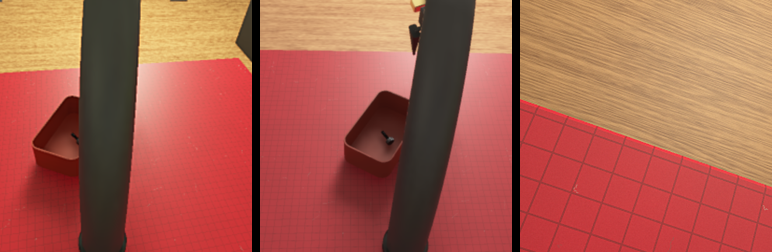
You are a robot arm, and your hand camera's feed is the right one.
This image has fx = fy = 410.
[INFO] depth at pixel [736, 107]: 48 in
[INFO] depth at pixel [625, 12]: 50 in
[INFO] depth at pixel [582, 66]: 47 in
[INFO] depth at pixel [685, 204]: 8 in
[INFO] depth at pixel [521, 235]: 7 in
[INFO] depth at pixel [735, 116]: 48 in
